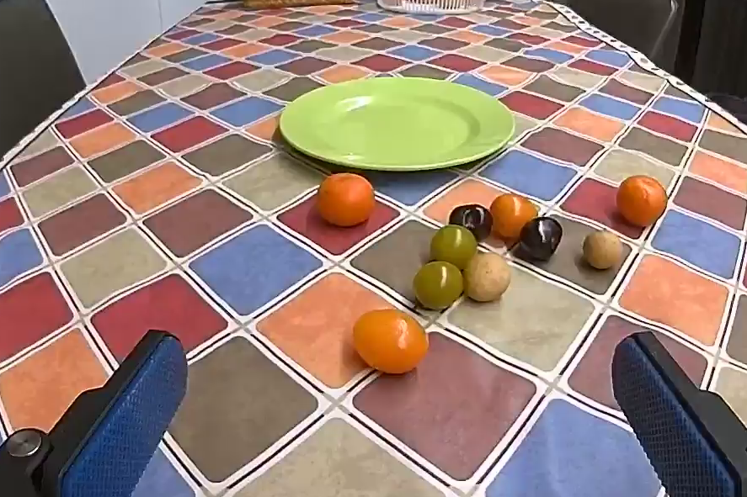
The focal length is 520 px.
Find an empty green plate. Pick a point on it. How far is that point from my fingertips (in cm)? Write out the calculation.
Where the fingertips would meet: pixel (398, 323), depth ≈ 13.1 cm
Empty green plate: pixel (397, 124), depth ≈ 51.2 cm
Ahead = object depth − fingertip depth = 51.2 − 13.1 = 38.1 cm
Right of the fingertips ≈ -0.1 cm
Down from the fingertips ≈ -9.9 cm
Total distance = √(ahead² + right² + down²) = √(38.1² + (-0.1)² + (-9.9)²) = 39.4 cm
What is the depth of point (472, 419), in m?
0.23
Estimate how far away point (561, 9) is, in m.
1.08
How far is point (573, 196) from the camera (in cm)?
40.4
